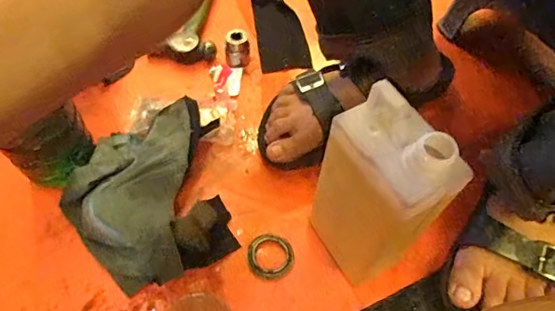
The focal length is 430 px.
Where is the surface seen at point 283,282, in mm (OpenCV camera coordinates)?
(6, 133, 452)

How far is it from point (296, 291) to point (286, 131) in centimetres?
18.4

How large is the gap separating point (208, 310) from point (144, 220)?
0.113m

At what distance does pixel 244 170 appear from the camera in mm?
519

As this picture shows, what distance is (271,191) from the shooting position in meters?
0.505

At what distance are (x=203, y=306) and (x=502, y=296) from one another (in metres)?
0.289

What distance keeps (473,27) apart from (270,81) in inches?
11.25

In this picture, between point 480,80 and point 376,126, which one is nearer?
point 376,126

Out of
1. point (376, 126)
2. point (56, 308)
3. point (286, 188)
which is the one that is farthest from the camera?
point (286, 188)

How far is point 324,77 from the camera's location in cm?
52.9

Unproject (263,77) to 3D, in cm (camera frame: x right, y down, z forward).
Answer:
(-2.1, -10.8, 60.4)

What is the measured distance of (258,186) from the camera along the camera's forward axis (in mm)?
509

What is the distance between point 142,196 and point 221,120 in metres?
0.160

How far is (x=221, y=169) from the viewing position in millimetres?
517

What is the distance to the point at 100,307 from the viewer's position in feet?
1.412

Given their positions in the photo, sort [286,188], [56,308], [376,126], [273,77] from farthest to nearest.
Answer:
[273,77] > [286,188] > [56,308] > [376,126]

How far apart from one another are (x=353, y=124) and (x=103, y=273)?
0.310m

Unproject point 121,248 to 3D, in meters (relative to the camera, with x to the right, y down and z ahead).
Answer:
(-0.161, 0.096, 0.435)

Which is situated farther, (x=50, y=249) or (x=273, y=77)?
(x=273, y=77)

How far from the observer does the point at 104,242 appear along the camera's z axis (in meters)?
0.445

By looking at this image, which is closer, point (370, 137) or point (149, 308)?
point (370, 137)

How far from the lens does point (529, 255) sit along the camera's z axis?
42.3 centimetres

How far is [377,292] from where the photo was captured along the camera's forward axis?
448 millimetres
